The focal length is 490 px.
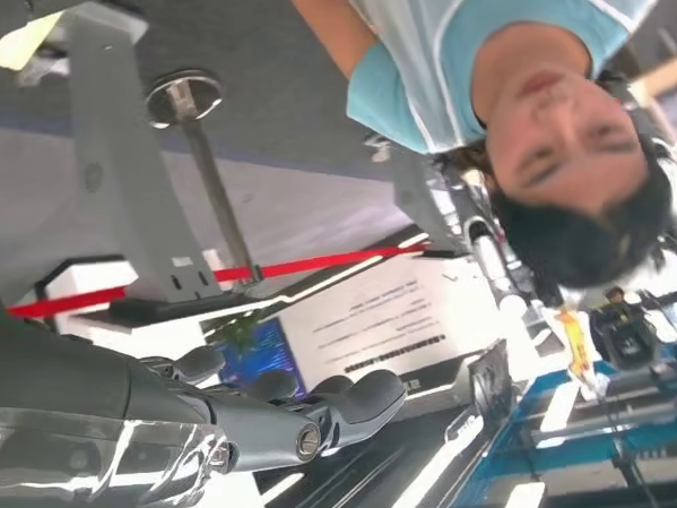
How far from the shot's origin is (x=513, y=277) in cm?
168.0

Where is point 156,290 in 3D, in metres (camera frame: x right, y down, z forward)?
(-0.490, 0.097, 1.262)

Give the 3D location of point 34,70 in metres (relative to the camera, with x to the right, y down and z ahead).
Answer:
(-1.038, -0.628, 1.564)

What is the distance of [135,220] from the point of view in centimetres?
131.3

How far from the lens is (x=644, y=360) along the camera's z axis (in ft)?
5.48

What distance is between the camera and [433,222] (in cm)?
326.7

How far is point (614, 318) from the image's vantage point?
1.68m

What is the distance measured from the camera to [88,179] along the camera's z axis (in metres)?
1.41

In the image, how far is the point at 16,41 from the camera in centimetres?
55.2

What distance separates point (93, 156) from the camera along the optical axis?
1.40 metres

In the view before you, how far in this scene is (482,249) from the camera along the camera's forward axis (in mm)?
1737
